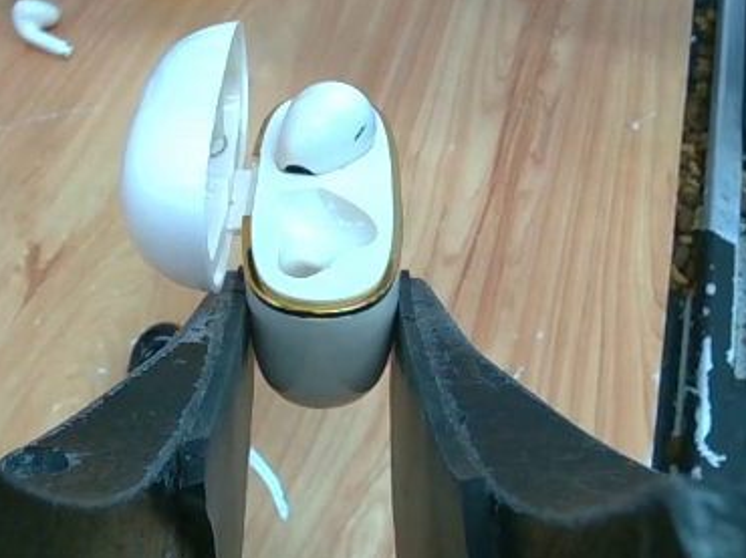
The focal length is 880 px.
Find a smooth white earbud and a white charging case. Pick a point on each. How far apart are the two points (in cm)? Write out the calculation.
Smooth white earbud: pixel (323, 142), depth ~ 13.5 cm
White charging case: pixel (204, 188), depth ~ 11.2 cm
Offset in the image plane ~ 1.7 cm
Depth offset = 13.5 - 11.2 = 2.3 cm
Distance = sqrt(offset in the image plane**2 + depth offset**2) = sqrt(1.7**2 + 2.3**2) = 2.9 cm
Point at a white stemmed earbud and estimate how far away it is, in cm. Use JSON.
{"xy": [33, 11], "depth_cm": 35.3}
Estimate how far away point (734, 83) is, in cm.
37.0
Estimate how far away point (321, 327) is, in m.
0.116
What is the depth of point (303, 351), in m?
0.120
